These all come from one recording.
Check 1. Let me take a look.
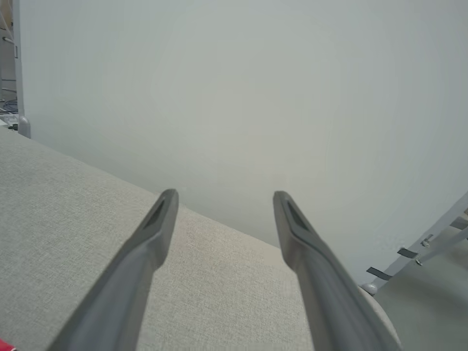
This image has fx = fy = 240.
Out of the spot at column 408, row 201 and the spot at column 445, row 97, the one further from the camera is the spot at column 408, row 201.
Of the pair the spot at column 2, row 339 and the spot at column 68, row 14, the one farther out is the spot at column 68, row 14.
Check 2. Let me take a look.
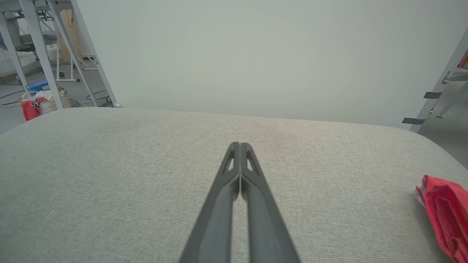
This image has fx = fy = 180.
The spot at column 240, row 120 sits 43 cm from the camera.
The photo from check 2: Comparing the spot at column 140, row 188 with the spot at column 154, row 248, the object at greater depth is the spot at column 140, row 188.
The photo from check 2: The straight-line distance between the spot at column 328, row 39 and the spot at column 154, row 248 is 60 cm.
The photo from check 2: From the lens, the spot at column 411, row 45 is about 45 cm away.
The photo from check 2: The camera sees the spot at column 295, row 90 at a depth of 59 cm.
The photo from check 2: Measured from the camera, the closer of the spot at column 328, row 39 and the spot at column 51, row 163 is the spot at column 51, row 163.
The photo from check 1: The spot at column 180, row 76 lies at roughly 54 cm from the camera.
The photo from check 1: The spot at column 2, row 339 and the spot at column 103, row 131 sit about 56 cm from each other.
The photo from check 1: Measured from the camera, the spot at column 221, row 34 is 49 cm away.
